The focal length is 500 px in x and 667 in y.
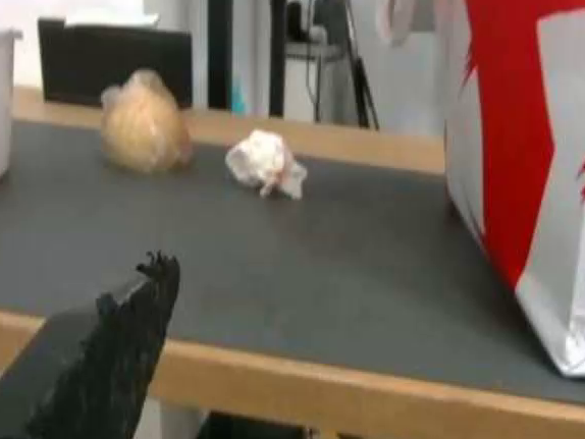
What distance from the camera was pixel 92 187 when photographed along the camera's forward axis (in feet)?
1.53

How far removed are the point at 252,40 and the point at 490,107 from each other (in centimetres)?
125.5

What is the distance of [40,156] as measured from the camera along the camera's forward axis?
0.55 meters

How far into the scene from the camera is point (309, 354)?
0.800 ft

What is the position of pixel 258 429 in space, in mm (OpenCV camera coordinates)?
(-96, 441, 1375)

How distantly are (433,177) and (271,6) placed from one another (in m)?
1.09

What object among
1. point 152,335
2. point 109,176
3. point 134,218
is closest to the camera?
point 152,335

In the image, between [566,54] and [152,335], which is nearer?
[152,335]

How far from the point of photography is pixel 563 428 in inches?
7.88

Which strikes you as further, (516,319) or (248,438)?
(248,438)

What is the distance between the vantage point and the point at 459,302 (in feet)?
0.97

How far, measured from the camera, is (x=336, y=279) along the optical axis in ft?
1.05

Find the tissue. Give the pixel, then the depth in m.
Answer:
[265, 161], 0.464 m

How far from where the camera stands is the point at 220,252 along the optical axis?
0.35 meters

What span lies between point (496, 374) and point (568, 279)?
0.05 m

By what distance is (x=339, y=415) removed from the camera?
0.746 feet

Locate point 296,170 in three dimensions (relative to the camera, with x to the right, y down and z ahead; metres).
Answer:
(0.004, -0.034, 0.472)

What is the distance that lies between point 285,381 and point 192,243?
15.5 cm
